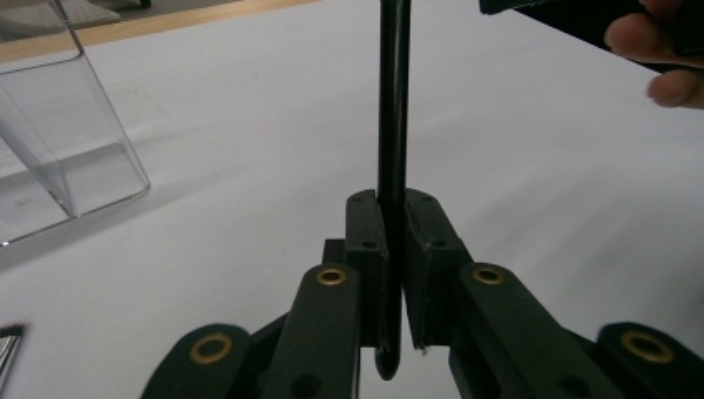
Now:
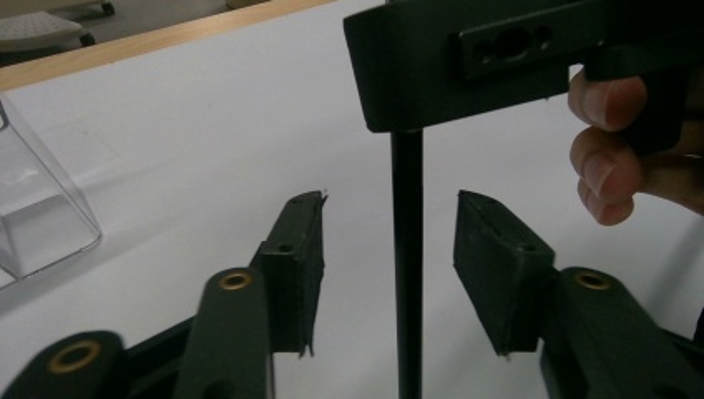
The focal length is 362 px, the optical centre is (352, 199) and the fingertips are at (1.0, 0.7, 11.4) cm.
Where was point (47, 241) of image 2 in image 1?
[99, 185]
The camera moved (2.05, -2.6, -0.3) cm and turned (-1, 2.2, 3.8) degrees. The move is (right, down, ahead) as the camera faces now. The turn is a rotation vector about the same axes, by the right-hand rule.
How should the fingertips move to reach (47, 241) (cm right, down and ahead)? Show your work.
Same point in image 1: (99, 185)
Lens distortion: small
With the camera's turn undone = (99, 185) rotated by (1, -2.2, -3.8) degrees = (77, 196)
Disparity in y = 196 - 241 = -45 px
Pixels from centre = 196 - 199 = -3 px
Depth = (focal length * move down - pixels from centre * move ahead) / disparity = (362 * (-2.6) - (-3) * (-0.3)) / (-45) = (-941.2 - 0.9) / (-45) = -942.1 / (-45) = 20.9 cm
Right of the camera ~ -17.9 cm
Down from the camera ~ 2.5 cm
From the fingertips = (right, down, depth) - fingertips = (-17.9, 2.5, 20.9) - (1.0, 0.7, 11.4) = (-18.9, 1.8, 9.5) cm
Between the fingers? no
